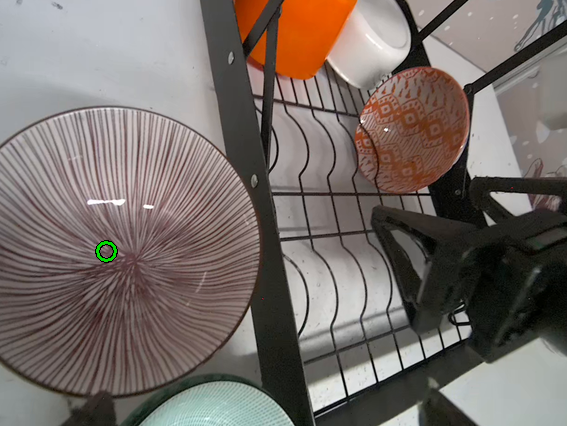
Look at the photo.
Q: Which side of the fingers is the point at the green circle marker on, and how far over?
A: left: 3.2 in
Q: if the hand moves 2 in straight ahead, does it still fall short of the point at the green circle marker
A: yes
